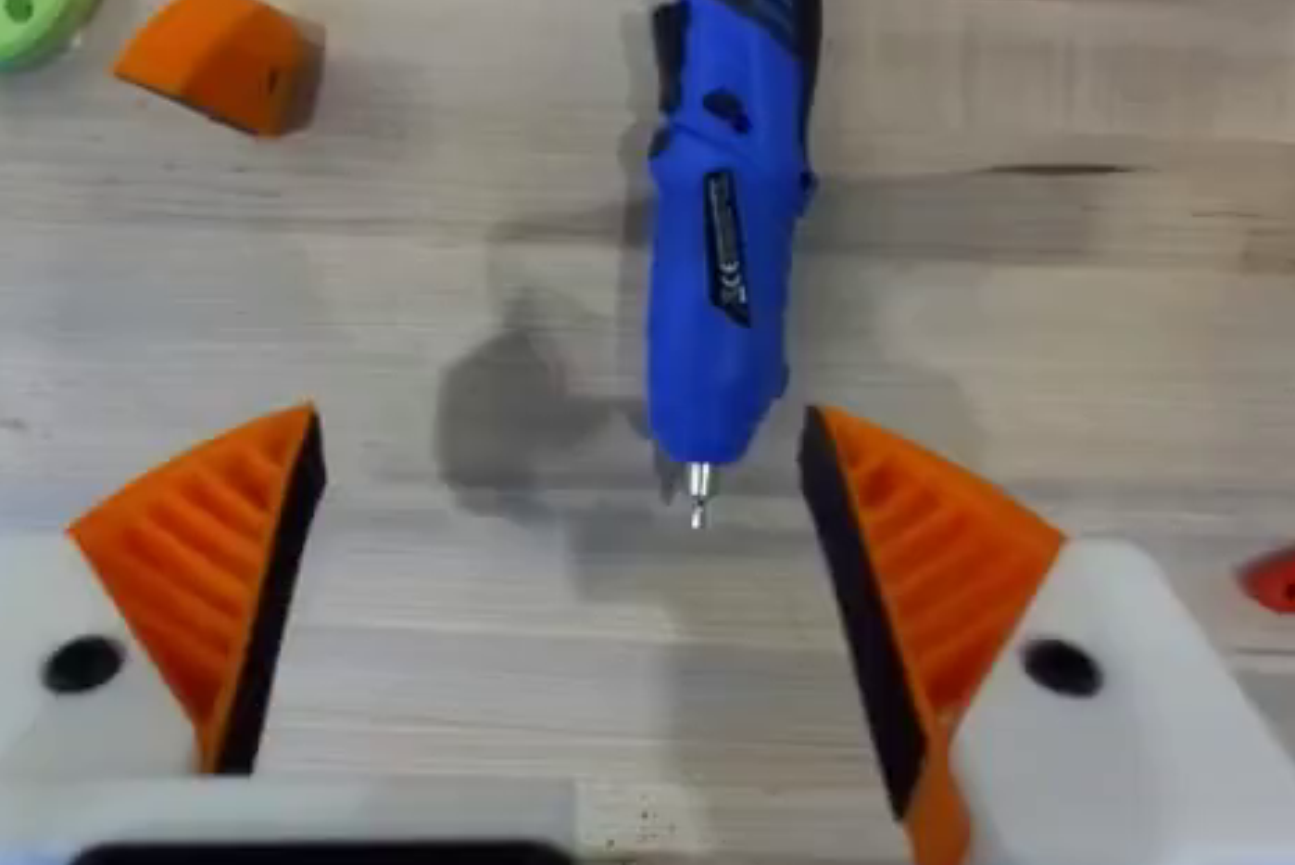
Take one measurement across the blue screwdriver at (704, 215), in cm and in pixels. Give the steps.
Actual span ~ 4.6 cm
Endpoints: (655, 214), (797, 217)
Span in the image = sqrt((797 - 655)**2 + (217 - 214)**2) = 142 px
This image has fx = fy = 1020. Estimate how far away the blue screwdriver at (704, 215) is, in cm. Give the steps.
Distance = focal length * actual span / span in the image = 1020 * 4.6 / 142 = 33.0 cm
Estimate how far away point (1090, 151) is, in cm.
35.9
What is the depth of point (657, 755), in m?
0.389
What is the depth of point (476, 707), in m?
0.388
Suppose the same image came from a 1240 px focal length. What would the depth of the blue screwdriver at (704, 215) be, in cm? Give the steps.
Distance = focal length * actual span / span in the image = 1240 * 4.6 / 142 = 40.2 cm
